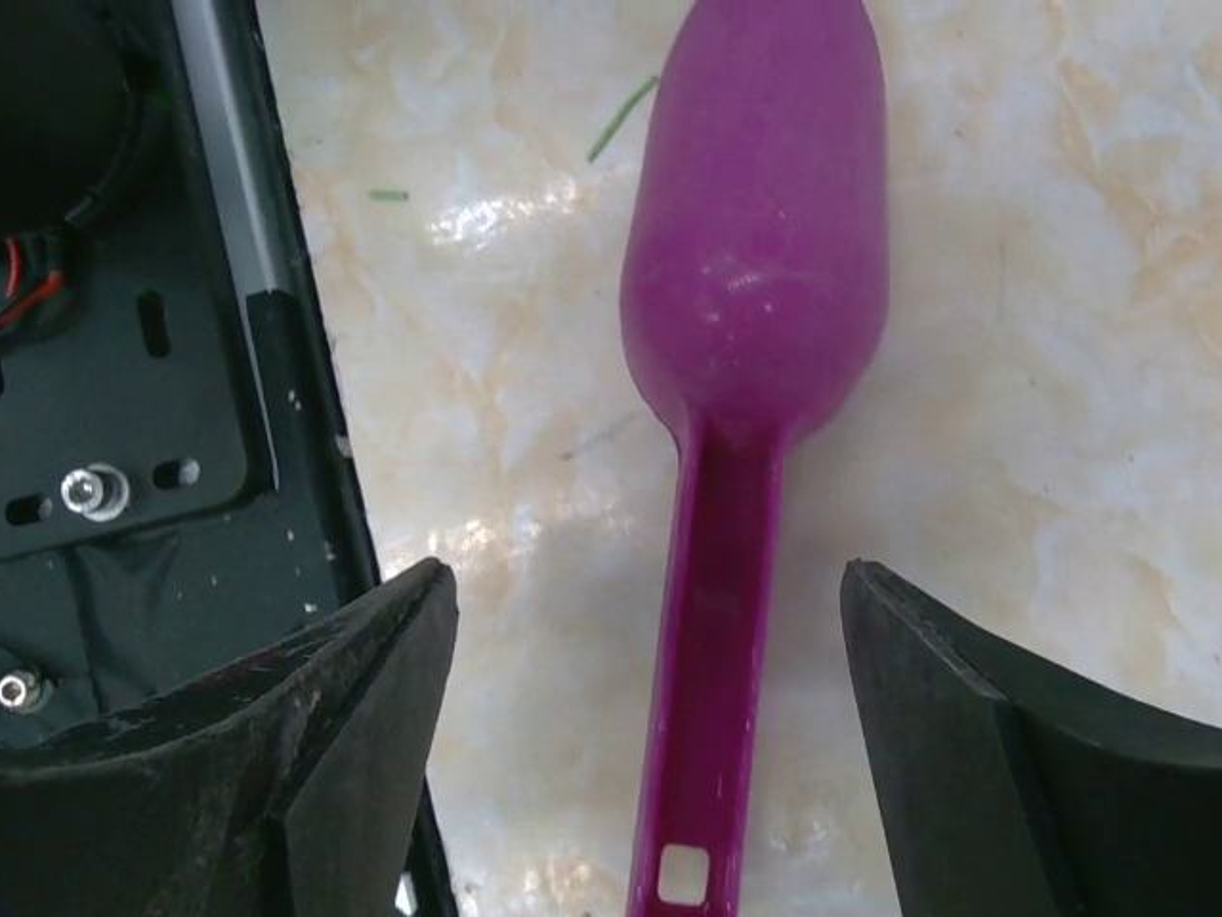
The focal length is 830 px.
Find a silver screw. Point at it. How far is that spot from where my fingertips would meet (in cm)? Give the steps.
Where the fingertips would meet: at (654, 578), depth ≈ 14.9 cm
Silver screw: at (94, 488), depth ≈ 18.6 cm
Ahead = object depth - fingertip depth = 18.6 - 14.9 = 3.7 cm
Right of the fingertips ≈ -12.8 cm
Down from the fingertips ≈ -1.5 cm
Straight-line distance = √(ahead² + right² + down²) = √(3.7² + (-12.8)² + (-1.5)²) = 13.4 cm
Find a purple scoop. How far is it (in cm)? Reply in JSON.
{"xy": [757, 253], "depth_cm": 16.1}
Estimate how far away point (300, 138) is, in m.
0.203
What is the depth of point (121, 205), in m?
0.188
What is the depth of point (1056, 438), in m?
0.197
